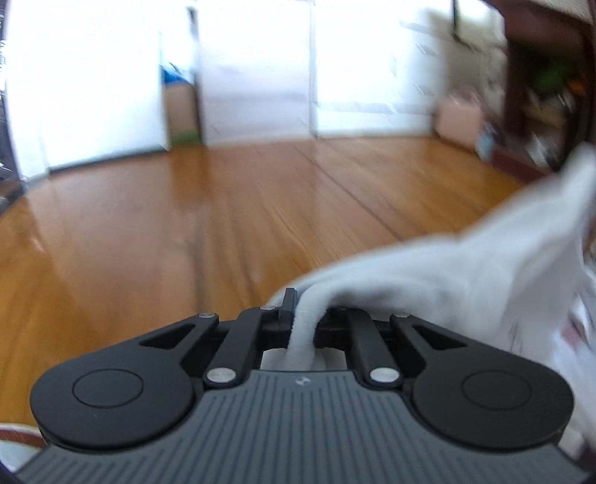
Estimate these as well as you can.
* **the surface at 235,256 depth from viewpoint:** 0.404 meters
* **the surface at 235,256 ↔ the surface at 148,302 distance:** 0.146 meters
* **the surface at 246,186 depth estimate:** 0.636 meters
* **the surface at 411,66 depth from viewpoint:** 1.037 meters
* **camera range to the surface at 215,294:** 0.338 meters
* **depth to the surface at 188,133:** 1.024 meters
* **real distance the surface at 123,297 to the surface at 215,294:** 0.133 meters
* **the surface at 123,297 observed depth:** 0.312 meters
